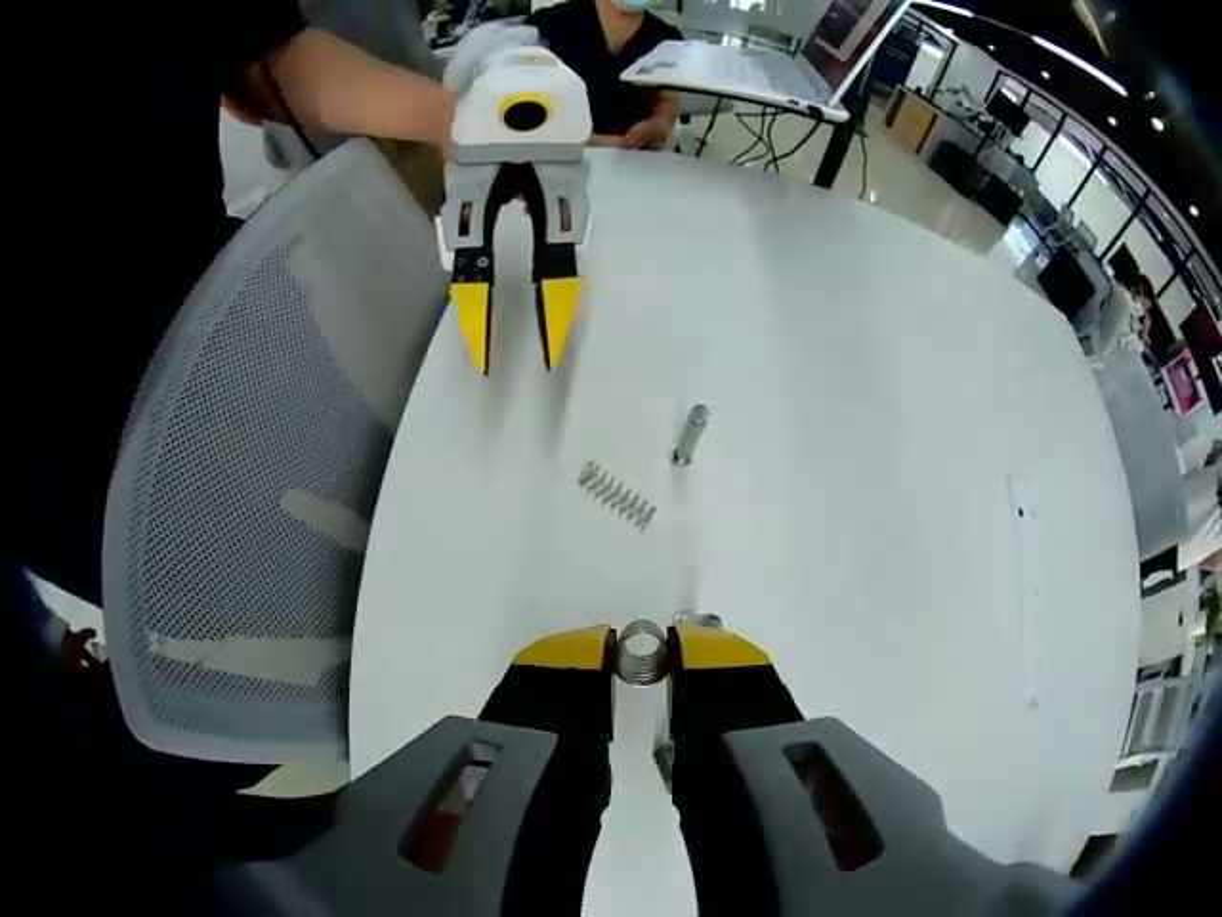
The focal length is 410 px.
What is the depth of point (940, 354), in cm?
34.1
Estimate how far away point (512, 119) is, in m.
0.14
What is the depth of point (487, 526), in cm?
23.7
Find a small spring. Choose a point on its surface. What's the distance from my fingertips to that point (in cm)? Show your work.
Where the fingertips would meet: at (642, 632), depth ≈ 12.5 cm
Small spring: at (617, 497), depth ≈ 25.1 cm
Forward = object depth − fingertip depth = 25.1 − 12.5 = 12.6 cm
Right of the fingertips ≈ -1.2 cm
Down from the fingertips ≈ -3.1 cm
Distance = √(forward² + right² + down²) = √(12.6² + (-1.2)² + (-3.1)²) = 13.0 cm
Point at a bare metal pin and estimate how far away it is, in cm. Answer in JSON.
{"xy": [697, 419], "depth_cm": 21.4}
